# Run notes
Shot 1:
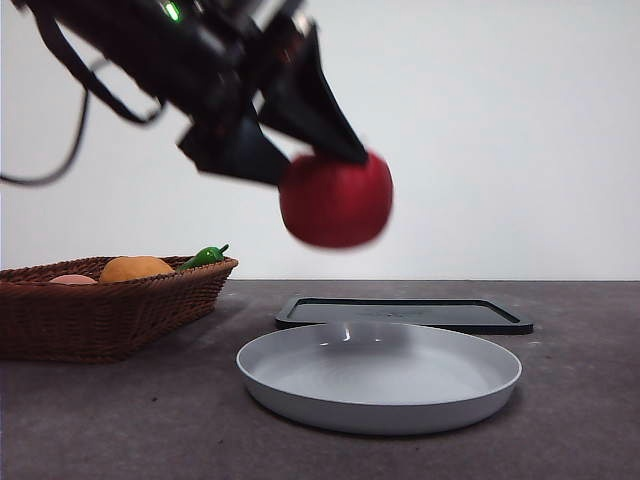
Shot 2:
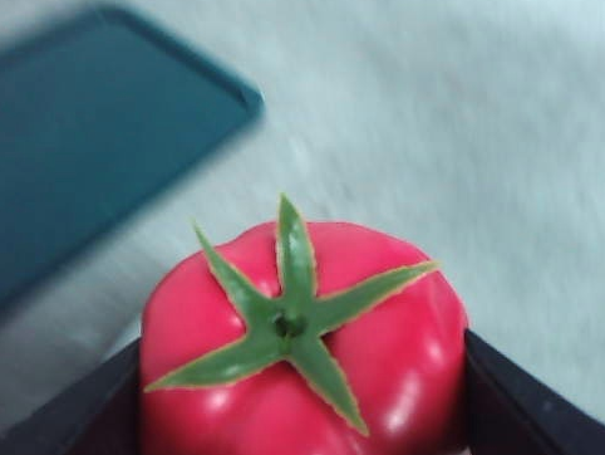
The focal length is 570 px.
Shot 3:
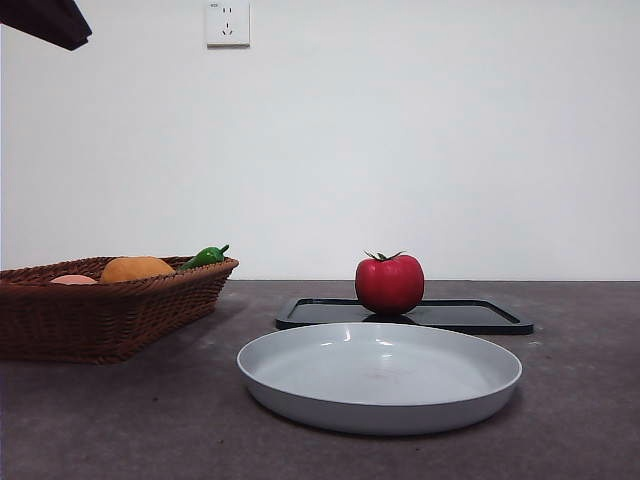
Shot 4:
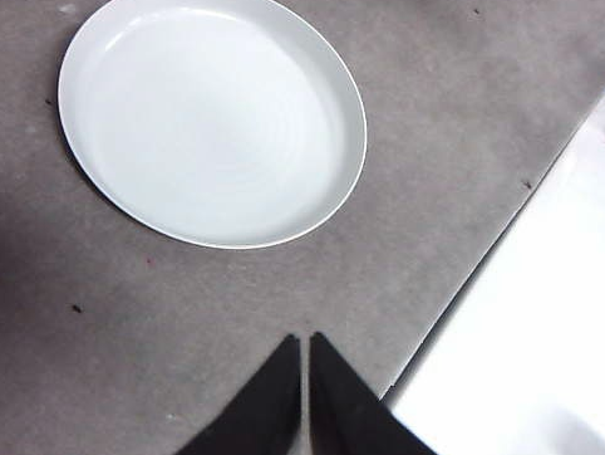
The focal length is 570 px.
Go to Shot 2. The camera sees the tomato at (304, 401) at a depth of 9.5 centimetres.
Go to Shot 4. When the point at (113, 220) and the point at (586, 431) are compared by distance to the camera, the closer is the point at (113, 220).
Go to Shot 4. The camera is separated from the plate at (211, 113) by 35.5 centimetres.
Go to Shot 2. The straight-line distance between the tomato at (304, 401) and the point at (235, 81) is 31.9 centimetres.
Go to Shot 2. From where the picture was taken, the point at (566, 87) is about 46.1 centimetres away.
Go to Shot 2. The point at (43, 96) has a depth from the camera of 34.8 centimetres.
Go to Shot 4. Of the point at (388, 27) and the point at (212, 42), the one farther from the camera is the point at (388, 27).
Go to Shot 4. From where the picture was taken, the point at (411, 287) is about 36.2 centimetres away.
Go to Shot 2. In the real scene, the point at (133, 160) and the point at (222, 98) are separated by 7.9 centimetres, point to point.
